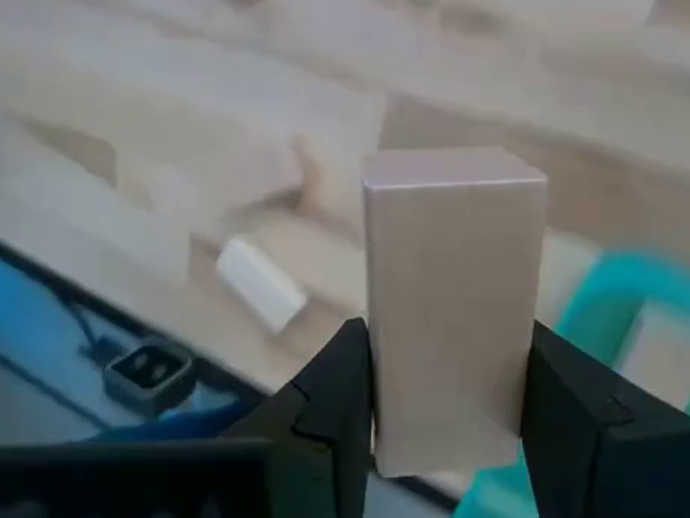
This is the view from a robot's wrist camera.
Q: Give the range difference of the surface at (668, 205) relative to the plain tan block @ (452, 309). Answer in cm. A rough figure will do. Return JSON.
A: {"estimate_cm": 11}
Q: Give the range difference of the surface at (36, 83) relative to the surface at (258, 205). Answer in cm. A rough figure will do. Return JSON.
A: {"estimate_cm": 6}
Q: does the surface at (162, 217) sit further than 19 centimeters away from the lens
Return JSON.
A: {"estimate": true}
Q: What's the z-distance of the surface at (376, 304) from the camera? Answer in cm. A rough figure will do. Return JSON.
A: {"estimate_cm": 9}
